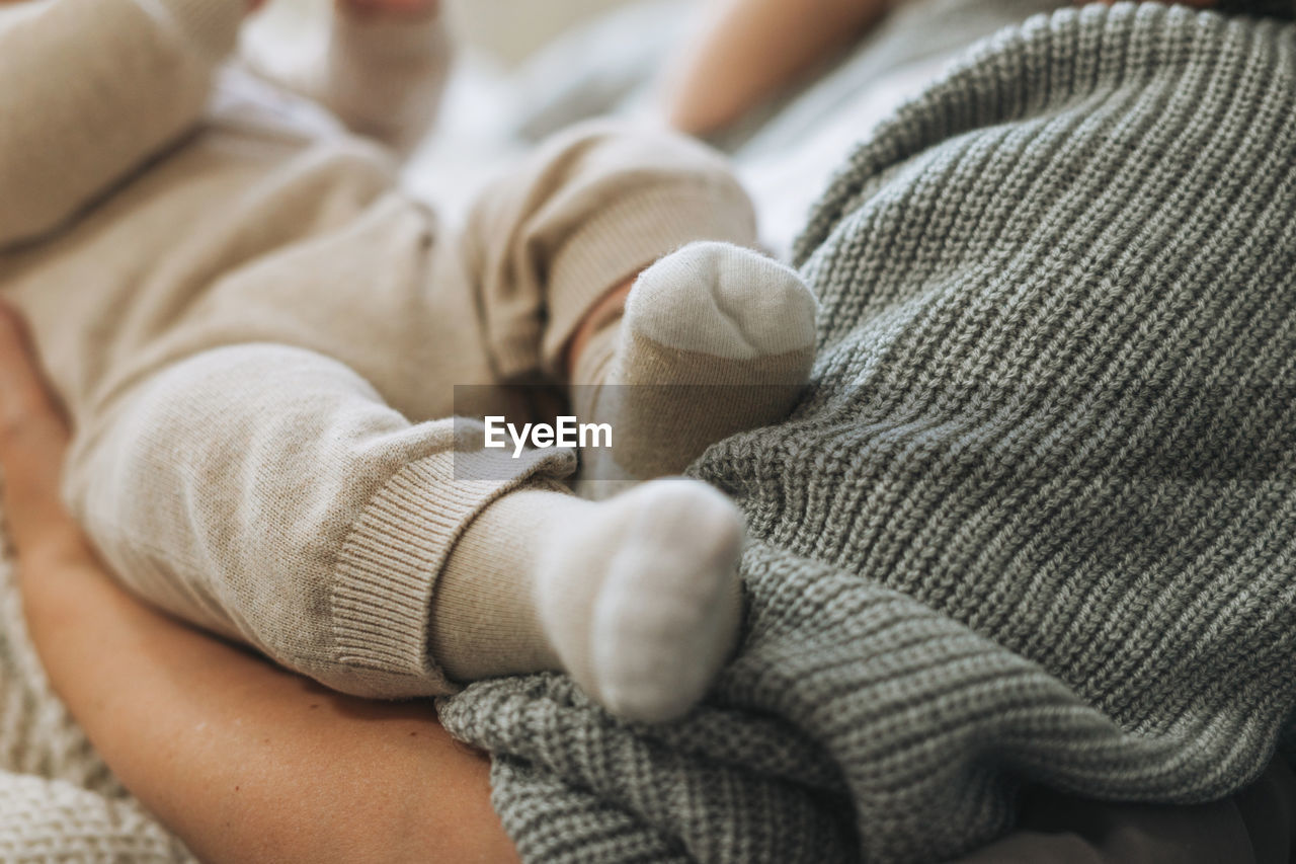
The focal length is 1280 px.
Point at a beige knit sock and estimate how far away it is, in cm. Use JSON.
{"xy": [596, 593], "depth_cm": 33.1}
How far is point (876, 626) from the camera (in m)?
0.359
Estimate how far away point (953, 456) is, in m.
0.391
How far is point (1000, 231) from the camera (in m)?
0.429
